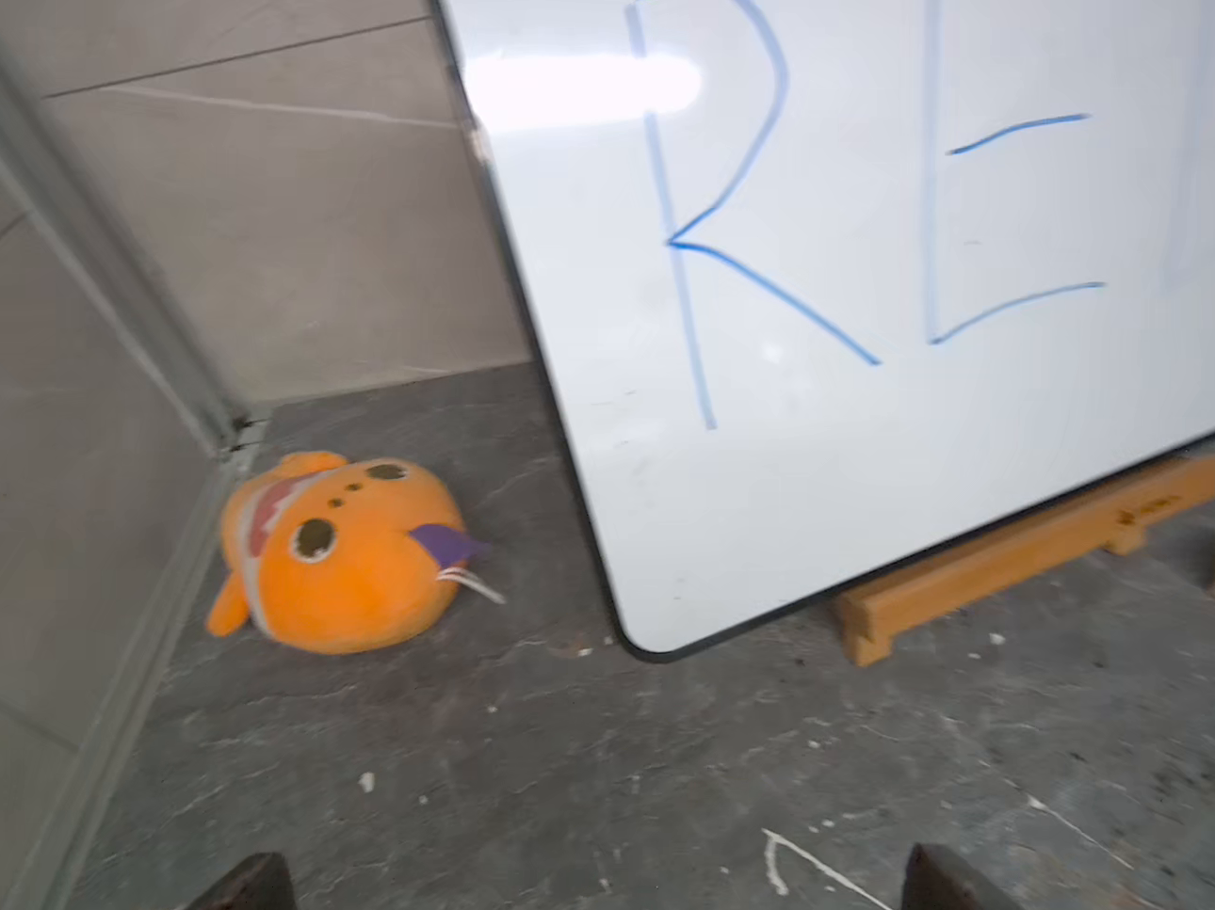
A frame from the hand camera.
Q: Before I go further, how long is the orange plush toy?
A: ~13.7 cm
Q: How far should the jaws open to grab the orange plush toy?
A: ~9.7 cm
Q: Give me the depth of the orange plush toy.
A: ~31.4 cm
